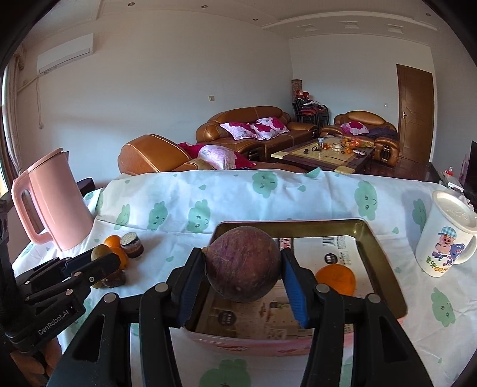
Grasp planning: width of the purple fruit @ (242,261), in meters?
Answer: Around 0.046 m.
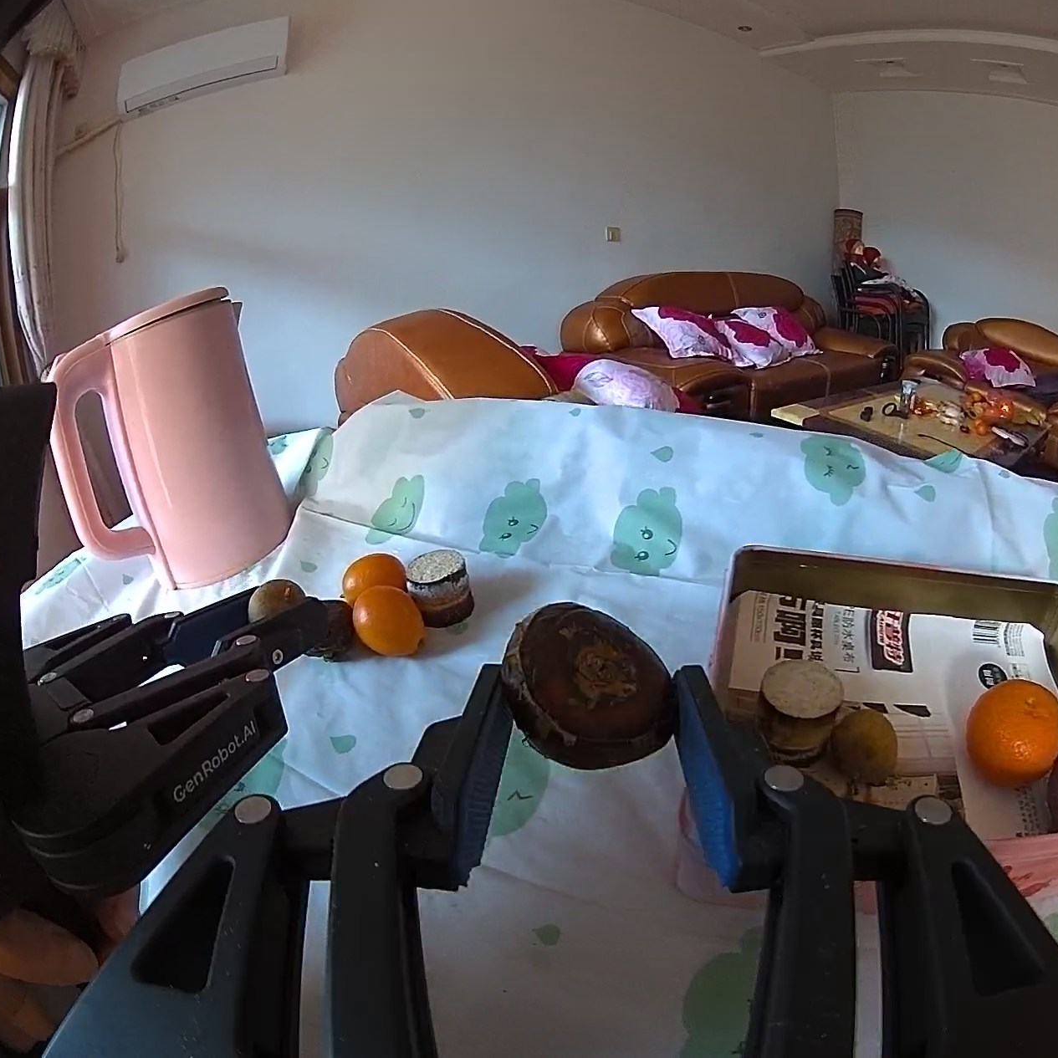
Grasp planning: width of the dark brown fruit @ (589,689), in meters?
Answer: Around 0.035 m.
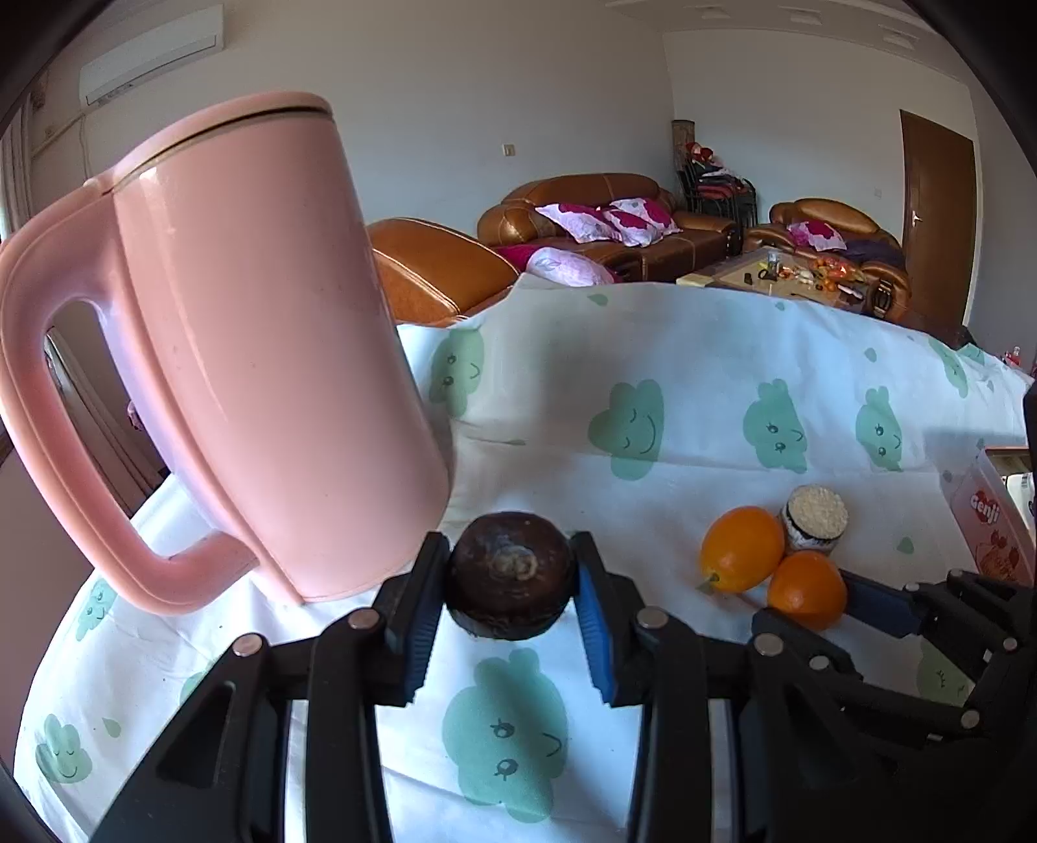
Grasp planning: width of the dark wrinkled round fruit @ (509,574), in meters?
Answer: Around 0.034 m.
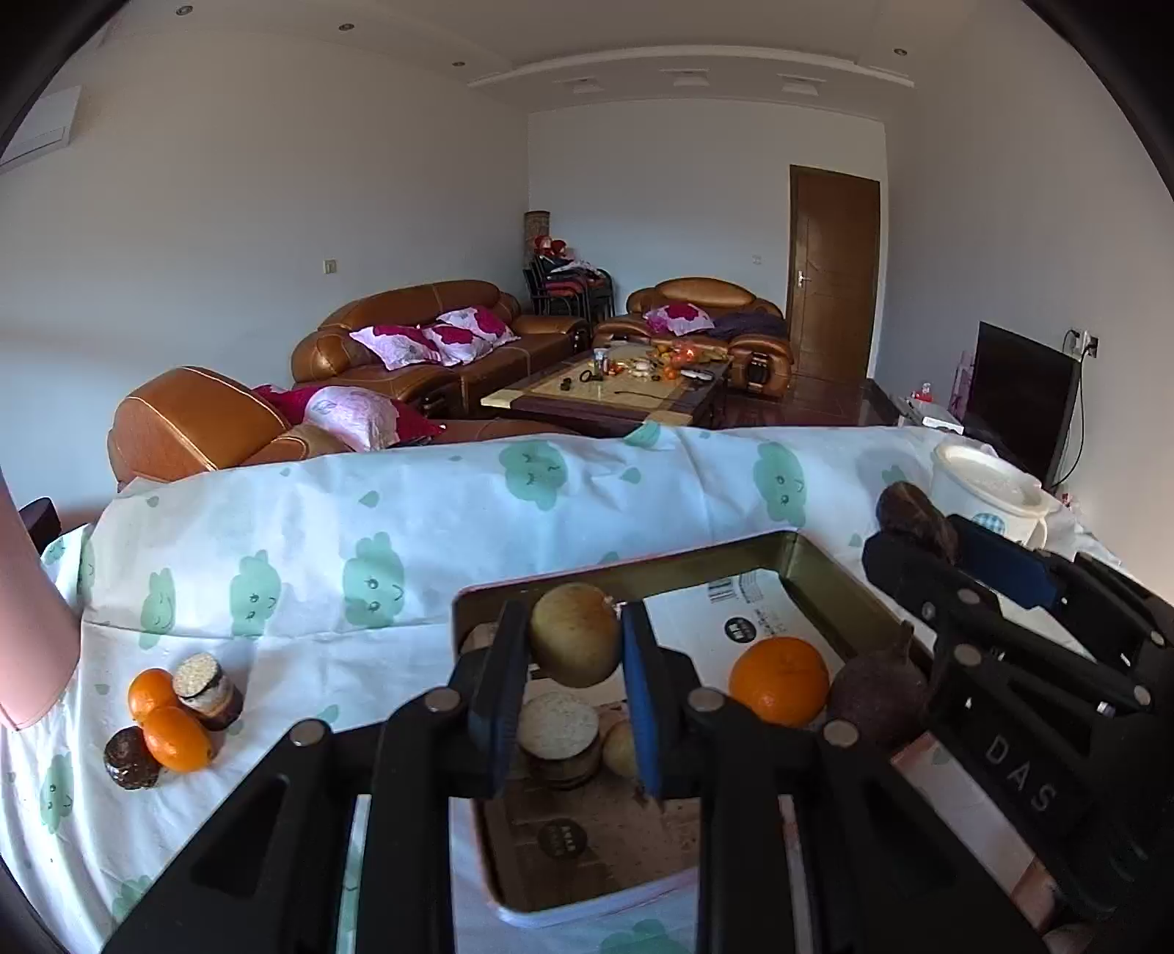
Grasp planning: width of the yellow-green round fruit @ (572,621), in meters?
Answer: Around 0.022 m.
